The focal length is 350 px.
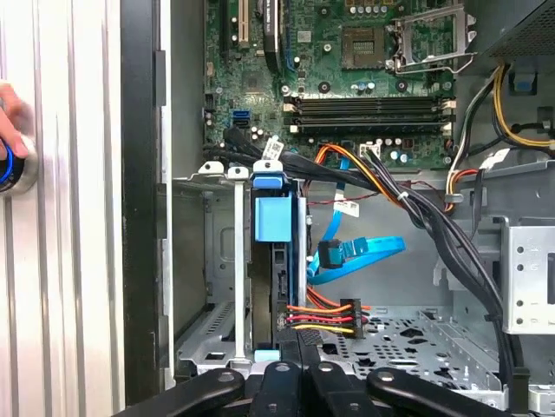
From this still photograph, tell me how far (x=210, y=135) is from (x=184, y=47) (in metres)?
0.086

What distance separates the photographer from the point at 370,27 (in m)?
0.333

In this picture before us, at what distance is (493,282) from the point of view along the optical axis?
228 mm

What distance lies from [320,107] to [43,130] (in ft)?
1.007

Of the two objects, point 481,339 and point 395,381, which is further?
point 481,339

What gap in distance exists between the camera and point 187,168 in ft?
0.954

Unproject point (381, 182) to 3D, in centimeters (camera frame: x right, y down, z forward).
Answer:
(8.7, -2.4, 28.2)

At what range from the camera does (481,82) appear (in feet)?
1.102

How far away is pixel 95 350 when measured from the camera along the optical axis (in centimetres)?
38.1

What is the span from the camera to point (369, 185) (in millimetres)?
290

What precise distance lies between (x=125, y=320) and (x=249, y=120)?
8.68 inches

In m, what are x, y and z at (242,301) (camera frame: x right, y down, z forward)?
(-0.020, 0.054, 0.210)

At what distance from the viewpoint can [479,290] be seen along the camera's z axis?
226mm

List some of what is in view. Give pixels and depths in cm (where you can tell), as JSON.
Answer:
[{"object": "blue data cable", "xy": [364, 252]}, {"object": "disk", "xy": [283, 277], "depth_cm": 21.1}]

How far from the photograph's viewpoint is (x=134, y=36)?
7.51 inches

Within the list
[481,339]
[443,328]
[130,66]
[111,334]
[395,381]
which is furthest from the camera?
[111,334]

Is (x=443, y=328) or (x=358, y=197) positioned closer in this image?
(x=358, y=197)

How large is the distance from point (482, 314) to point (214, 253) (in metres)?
0.256
